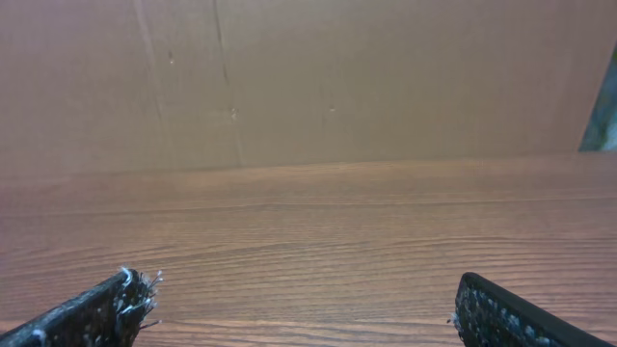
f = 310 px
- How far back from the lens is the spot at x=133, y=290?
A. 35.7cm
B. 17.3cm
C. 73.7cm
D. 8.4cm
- D
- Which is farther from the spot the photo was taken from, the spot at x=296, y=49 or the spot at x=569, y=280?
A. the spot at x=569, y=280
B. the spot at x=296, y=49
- B
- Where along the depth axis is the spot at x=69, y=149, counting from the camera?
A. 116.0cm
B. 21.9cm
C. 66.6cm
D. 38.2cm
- C
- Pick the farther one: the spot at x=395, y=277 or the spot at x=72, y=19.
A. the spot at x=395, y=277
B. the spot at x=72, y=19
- B
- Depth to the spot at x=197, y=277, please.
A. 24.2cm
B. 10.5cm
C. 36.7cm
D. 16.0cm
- C
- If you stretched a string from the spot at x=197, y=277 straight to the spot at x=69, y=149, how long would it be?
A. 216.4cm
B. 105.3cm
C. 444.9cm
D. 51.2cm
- D
